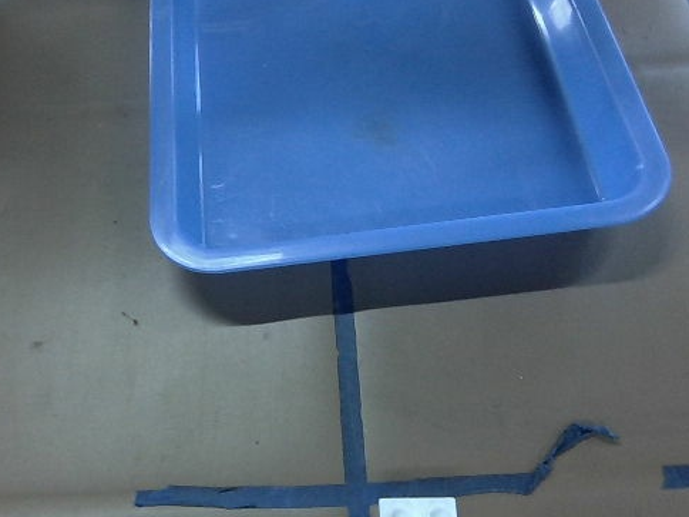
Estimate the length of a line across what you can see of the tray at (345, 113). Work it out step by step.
Actual size ≈ 26.4 cm
Edges: (151, 121), (651, 121)
Size in the image = 651 - 151 = 500 px
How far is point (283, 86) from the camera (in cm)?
41.3
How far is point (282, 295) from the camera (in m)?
0.348
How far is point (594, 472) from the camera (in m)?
0.294
